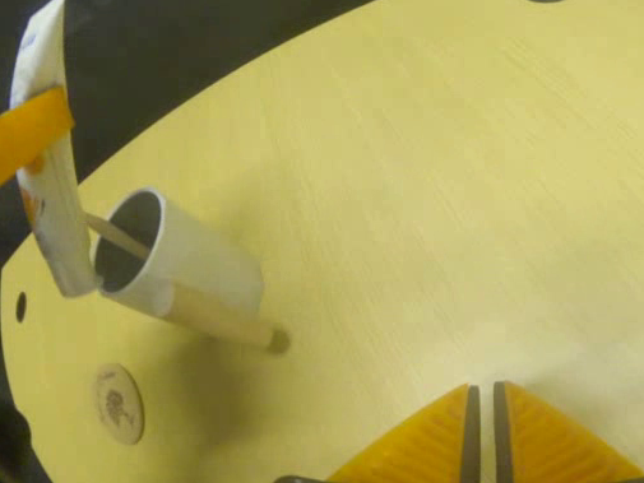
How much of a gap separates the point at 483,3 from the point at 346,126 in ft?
0.720

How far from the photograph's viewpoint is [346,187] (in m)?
0.293

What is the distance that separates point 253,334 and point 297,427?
0.066 metres

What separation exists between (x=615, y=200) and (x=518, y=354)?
0.117 metres

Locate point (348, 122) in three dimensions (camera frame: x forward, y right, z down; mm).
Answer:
(328, 18, -108)

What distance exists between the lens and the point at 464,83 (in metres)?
0.295

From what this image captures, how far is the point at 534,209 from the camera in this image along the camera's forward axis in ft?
0.717

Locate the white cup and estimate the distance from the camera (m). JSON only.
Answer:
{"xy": [185, 260], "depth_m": 0.215}

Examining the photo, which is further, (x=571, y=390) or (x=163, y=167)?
(x=163, y=167)

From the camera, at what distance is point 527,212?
0.220 m

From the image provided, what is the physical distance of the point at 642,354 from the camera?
0.153m

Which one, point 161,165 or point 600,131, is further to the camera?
point 161,165

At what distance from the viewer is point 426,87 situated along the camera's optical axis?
1.019 feet

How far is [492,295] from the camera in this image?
0.682ft

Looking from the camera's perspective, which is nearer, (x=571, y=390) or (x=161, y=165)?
(x=571, y=390)

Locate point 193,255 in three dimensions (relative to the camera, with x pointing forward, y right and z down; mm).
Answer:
(220, -71, 8)

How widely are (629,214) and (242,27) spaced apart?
508mm

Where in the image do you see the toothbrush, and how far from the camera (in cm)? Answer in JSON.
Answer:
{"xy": [230, 326], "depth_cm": 22.2}

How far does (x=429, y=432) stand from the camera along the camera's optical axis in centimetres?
10.8
